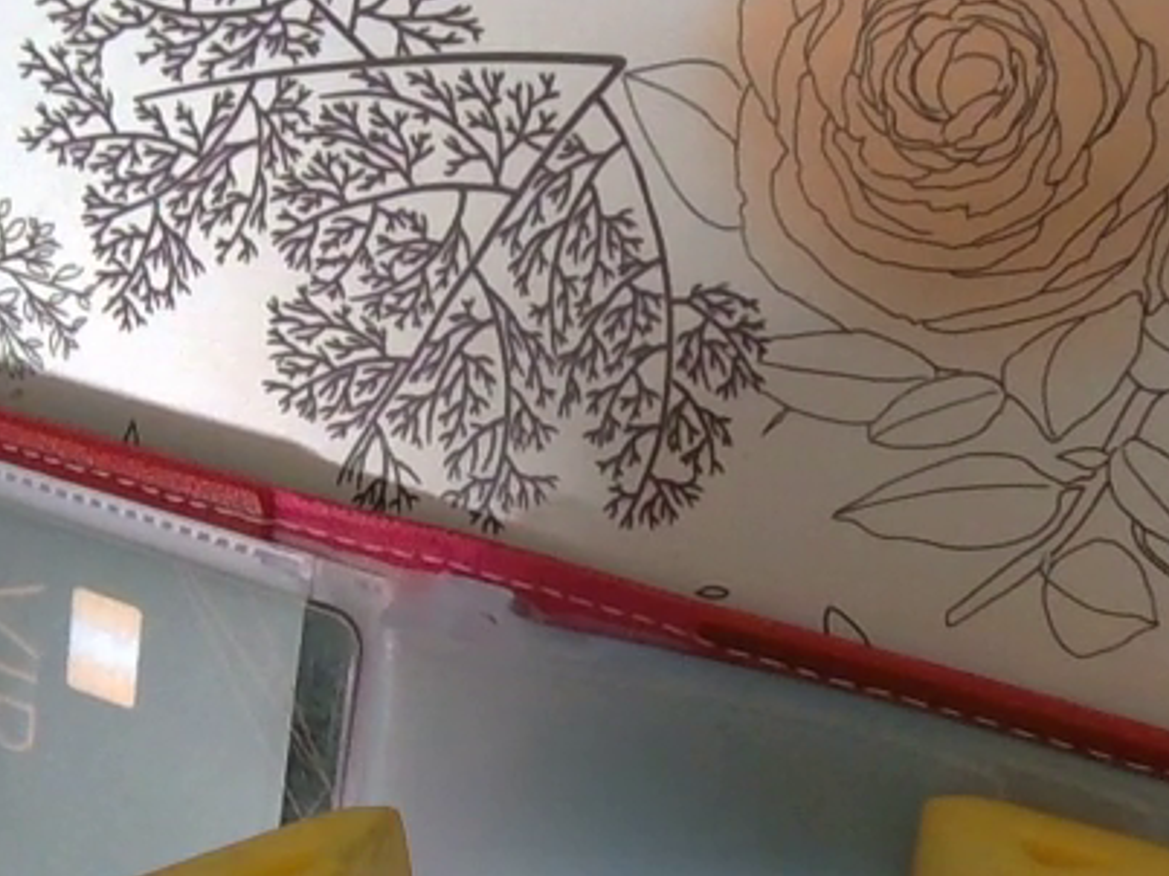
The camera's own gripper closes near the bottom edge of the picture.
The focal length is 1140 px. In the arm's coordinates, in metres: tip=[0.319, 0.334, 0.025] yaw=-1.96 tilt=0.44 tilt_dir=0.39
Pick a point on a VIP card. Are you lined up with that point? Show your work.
VIP card: at (39, 717)
Spot straight below the gripper: (691, 814)
Offset right in the image ≈ -0.071 m
Offset up in the image ≈ 0.002 m
Image right, in the arm's axes = (cos(yaw), sin(yaw)) = (cos(-1.96), sin(-1.96)) = (-0.379, -0.925)
Image up, in the arm's axes = (-sin(yaw), cos(yaw)) = (0.925, -0.379)
Move = offset right × image right + offset up × image up = -0.071 × (-0.379, -0.925) + 0.002 × (0.925, -0.379) = (0.029, 0.065) m
Goal = tip + move = (0.319, 0.334) + (0.029, 0.065) = (0.348, 0.399) m
Distance to move = √(0.029² + 0.065²) = 0.071 m
Lined up (within 0.02 m)? 0.071 ≥ 0.02, so no
